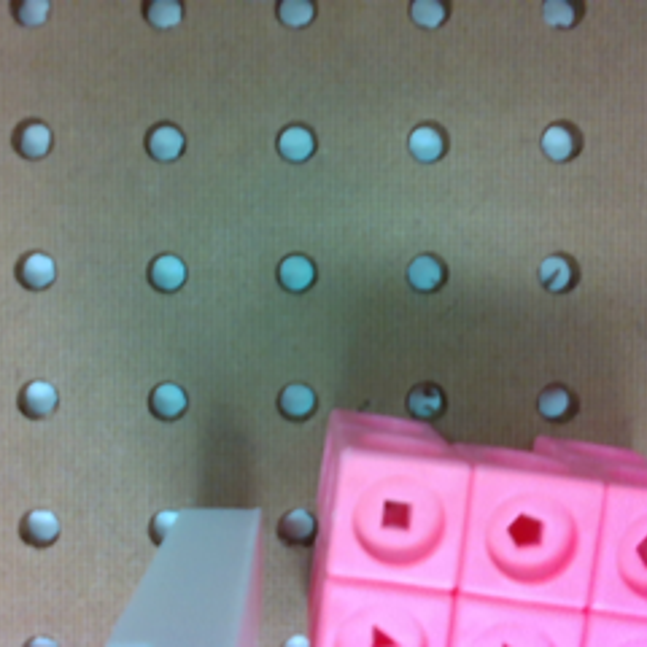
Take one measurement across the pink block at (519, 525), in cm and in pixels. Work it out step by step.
Physical size ≈ 1.9 cm
Edges: (469, 519), (597, 536)
Size in pixels = √((597 - 469)² + (536 - 519)²) = 129 px
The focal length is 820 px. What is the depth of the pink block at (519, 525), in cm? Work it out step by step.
Distance = focal length · physical size / size in pixels = 820 · 1.9 / 129 = 12.1 cm
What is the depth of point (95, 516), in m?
0.16
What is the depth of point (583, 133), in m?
0.16
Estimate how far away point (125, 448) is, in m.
0.16
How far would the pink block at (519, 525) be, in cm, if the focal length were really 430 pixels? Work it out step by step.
Distance = focal length · physical size / size in pixels = 430 · 1.9 / 129 = 6.3 cm
